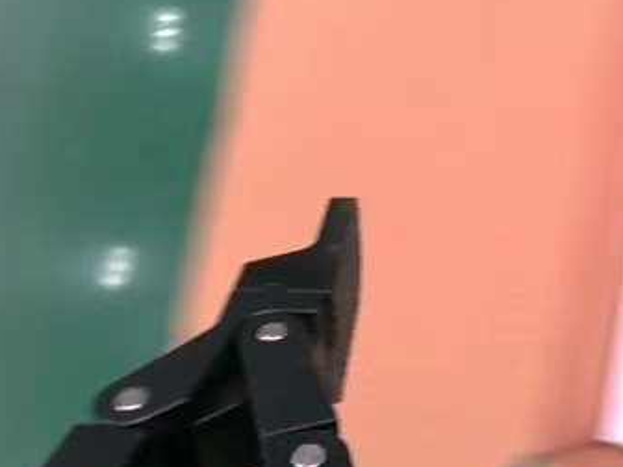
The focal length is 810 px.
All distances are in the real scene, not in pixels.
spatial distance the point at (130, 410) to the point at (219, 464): 0.017m.
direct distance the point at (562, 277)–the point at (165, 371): 0.235m.
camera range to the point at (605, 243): 0.316m.
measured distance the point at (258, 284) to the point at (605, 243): 0.223m.
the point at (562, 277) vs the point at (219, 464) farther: The point at (562, 277).
